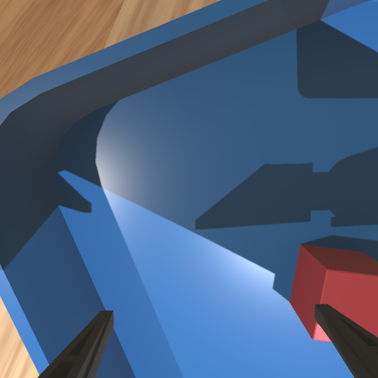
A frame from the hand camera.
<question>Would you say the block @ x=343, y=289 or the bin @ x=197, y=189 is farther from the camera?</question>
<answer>The bin</answer>
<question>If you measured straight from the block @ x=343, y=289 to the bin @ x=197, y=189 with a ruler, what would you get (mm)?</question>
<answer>~92 mm</answer>
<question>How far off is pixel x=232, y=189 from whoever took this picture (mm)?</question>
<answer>~187 mm</answer>
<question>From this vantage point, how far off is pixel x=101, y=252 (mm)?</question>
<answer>~193 mm</answer>
